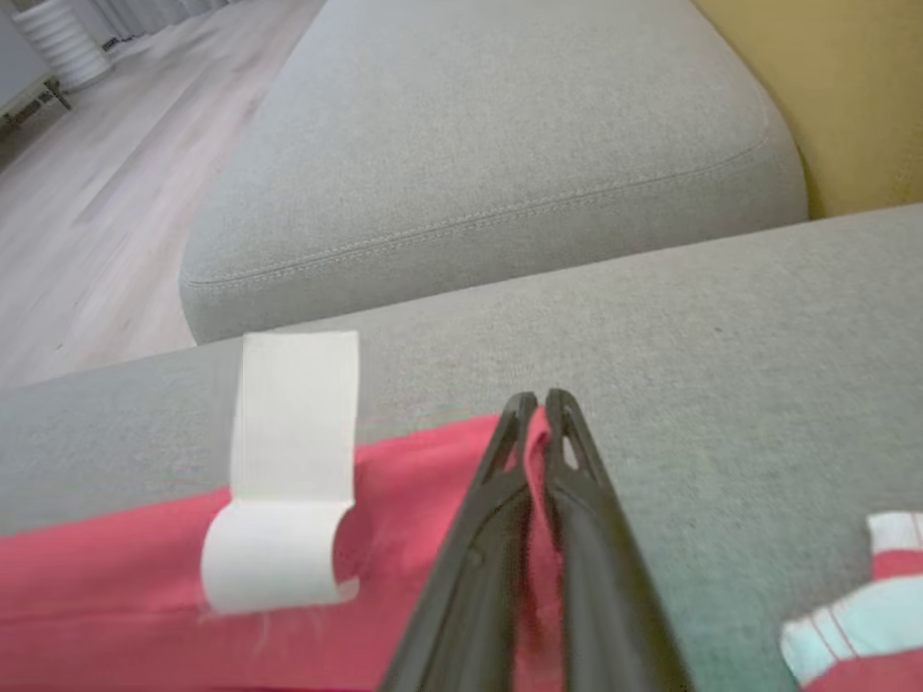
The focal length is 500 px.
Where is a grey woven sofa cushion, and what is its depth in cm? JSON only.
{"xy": [518, 126], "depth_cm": 40.4}
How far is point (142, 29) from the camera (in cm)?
281.8
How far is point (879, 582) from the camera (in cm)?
12.5
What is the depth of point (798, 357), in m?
0.201
